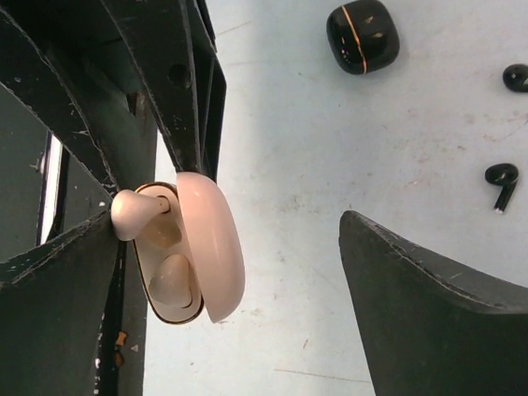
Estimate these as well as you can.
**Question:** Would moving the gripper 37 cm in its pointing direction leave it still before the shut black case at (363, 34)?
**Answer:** no

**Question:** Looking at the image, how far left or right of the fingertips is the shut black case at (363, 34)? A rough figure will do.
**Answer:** 4 in to the right

